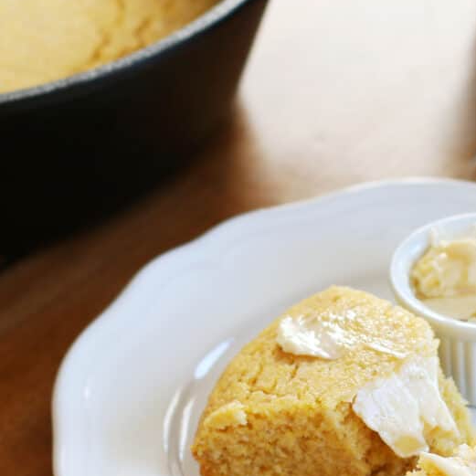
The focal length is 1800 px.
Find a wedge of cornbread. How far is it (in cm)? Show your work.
Pixel: (327, 404)
Edges: (195, 457), (437, 359)
Size in the image = √((437 − 195)² + (457 − 359)²) = 261 px
True size ≈ 8.6 cm
Depth = focal length × true size ÷ size in the image = 1800 × 8.6 ÷ 261 = 59.3 cm
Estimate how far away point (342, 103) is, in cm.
80.5
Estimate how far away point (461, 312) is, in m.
0.63
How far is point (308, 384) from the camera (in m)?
0.59
